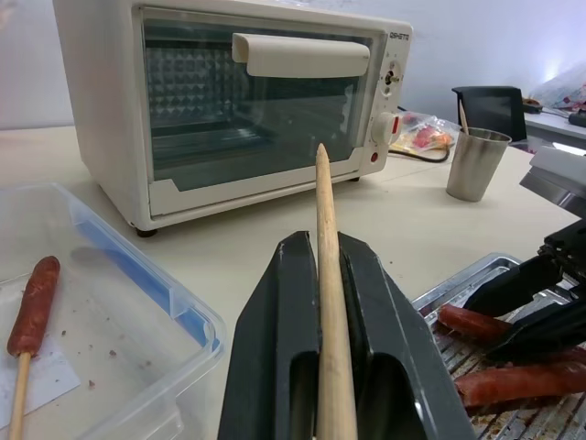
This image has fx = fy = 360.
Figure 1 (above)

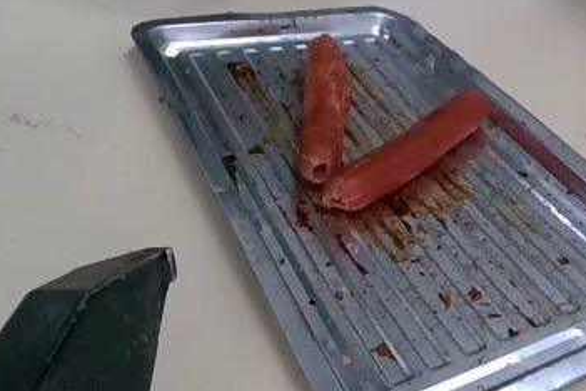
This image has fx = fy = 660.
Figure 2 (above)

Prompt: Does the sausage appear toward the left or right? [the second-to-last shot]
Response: left

